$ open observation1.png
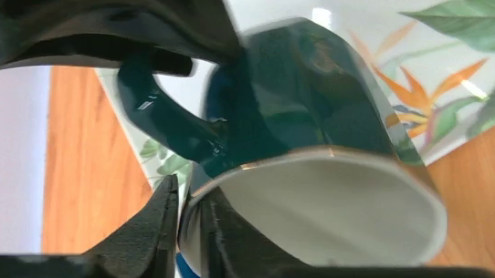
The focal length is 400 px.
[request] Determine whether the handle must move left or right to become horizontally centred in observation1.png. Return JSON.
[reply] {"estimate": "right"}
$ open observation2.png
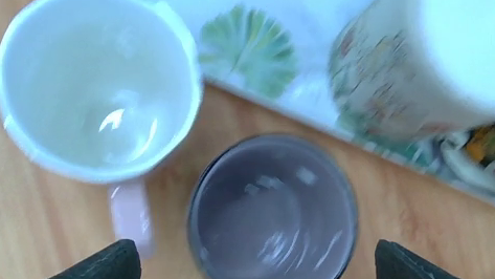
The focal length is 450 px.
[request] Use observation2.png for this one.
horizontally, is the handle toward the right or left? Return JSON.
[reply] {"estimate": "left"}
